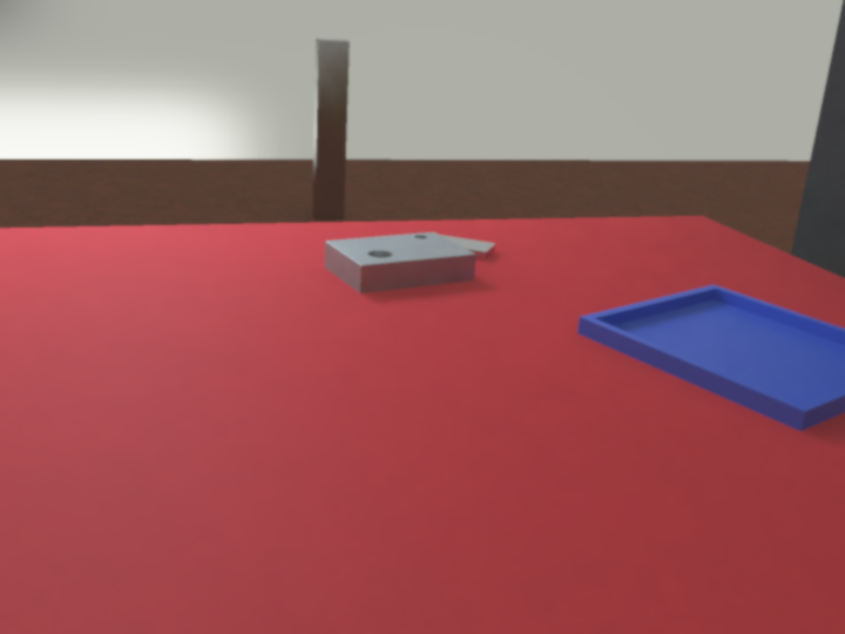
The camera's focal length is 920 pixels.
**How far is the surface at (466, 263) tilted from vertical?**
around 0 degrees

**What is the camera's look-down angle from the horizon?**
around 20 degrees

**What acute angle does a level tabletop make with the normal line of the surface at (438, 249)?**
around 90 degrees

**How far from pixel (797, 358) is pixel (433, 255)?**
around 265 mm

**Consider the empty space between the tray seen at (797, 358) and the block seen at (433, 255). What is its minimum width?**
around 121 mm

